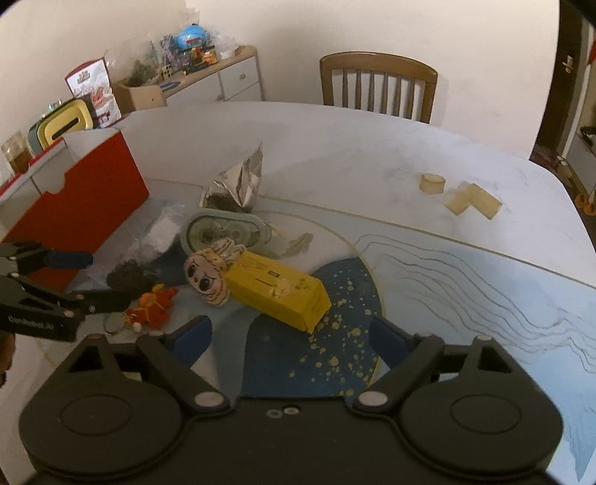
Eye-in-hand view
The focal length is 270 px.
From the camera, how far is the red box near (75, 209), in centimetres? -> About 25.1 centimetres.
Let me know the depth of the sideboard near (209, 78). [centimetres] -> About 81.3 centimetres.
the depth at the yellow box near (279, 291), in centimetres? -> About 19.8 centimetres.
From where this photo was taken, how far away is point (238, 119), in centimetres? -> About 49.4 centimetres.
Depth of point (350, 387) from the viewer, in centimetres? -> About 17.8 centimetres.
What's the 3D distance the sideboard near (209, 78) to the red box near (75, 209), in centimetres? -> About 80.2 centimetres.
